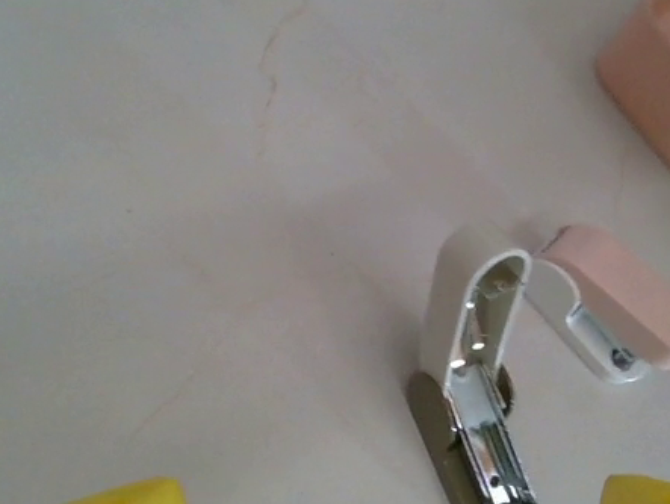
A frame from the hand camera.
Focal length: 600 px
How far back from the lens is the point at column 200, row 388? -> about 19.0 centimeters
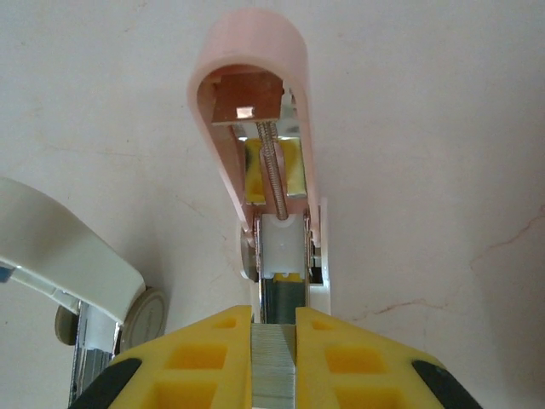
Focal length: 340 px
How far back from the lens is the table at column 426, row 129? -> about 11.4 centimeters
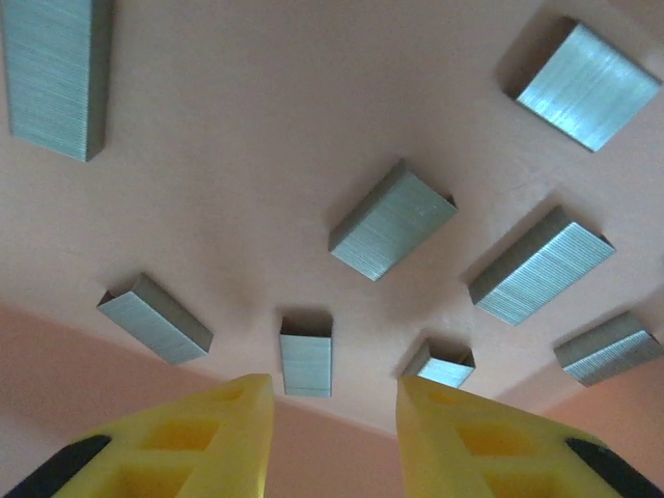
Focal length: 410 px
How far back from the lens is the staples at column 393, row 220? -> about 7.6 centimeters
